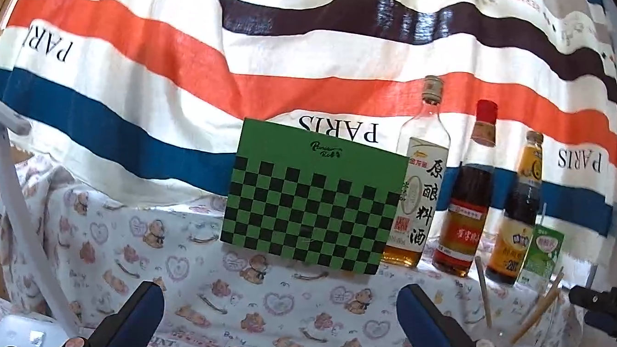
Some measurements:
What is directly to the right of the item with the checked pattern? A clear glass bottle with Chinese writing on its label is directly to its right.
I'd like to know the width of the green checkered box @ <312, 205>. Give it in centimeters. 17.3 cm
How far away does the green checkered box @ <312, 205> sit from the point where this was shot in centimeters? 27.8 cm
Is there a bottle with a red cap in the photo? Yes, one of the bottles has a red cap.
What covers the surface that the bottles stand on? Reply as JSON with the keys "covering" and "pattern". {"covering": "white cloth", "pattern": "hearts and small cartoon animals"}
